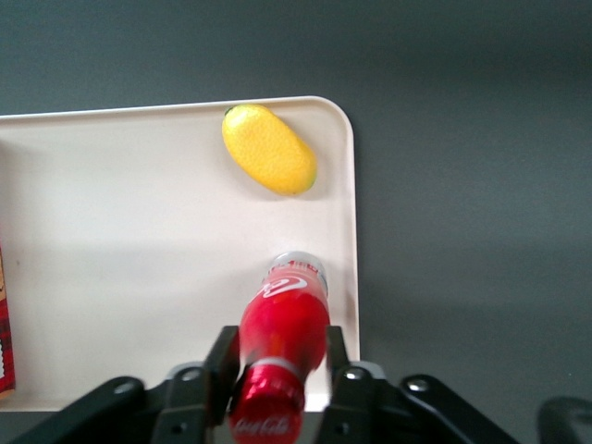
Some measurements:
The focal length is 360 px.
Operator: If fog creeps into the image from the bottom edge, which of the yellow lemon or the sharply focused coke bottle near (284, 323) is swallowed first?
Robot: the sharply focused coke bottle
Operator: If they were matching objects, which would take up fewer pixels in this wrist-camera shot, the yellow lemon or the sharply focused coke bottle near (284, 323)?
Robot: the yellow lemon
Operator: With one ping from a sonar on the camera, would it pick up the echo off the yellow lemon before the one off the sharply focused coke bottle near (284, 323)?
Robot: no
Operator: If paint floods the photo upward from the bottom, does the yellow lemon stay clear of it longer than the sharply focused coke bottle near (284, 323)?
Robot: yes
